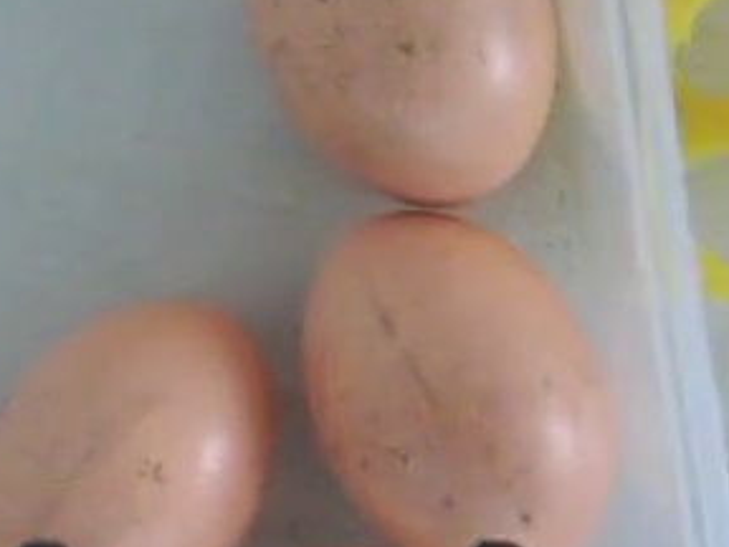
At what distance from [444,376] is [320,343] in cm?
2.1

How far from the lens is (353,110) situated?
0.173 meters

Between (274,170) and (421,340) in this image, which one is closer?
(421,340)

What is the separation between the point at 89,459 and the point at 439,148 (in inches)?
2.59

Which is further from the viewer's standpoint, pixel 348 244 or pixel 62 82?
pixel 62 82

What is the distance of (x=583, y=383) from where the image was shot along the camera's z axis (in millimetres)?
174

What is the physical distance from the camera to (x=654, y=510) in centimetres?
21.5

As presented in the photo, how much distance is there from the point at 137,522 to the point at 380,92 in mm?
69

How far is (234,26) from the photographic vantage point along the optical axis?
0.697ft

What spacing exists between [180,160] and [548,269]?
0.214 ft

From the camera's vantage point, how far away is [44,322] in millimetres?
219

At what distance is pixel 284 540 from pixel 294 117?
79mm

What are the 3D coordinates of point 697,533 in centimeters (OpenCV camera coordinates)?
(5.6, 4.4, 21.4)

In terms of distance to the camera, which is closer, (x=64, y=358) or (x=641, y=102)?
(x=64, y=358)

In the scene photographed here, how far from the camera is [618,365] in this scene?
0.694ft

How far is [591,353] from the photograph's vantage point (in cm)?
17.9

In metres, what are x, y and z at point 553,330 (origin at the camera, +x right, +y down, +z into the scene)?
(0.026, 0.008, 0.174)

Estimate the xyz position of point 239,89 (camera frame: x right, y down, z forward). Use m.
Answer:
(-0.022, -0.031, 0.213)

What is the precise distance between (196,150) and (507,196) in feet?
0.176

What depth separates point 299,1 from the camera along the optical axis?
0.565ft

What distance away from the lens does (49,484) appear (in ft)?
0.575
